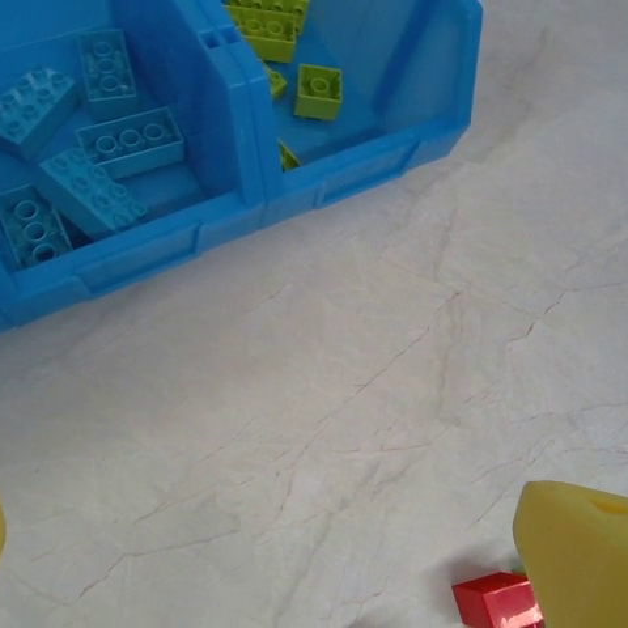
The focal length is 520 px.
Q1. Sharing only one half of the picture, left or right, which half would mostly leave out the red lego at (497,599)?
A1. Left

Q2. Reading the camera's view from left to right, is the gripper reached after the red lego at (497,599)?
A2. No

